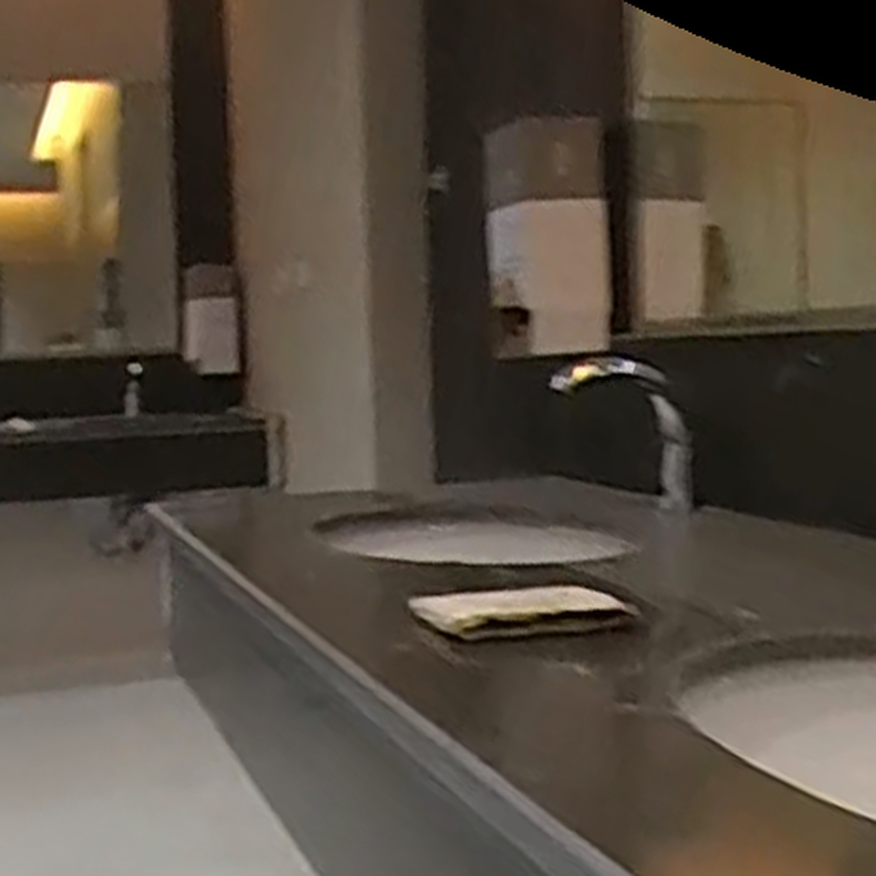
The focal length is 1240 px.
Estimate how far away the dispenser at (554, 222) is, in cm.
162.0
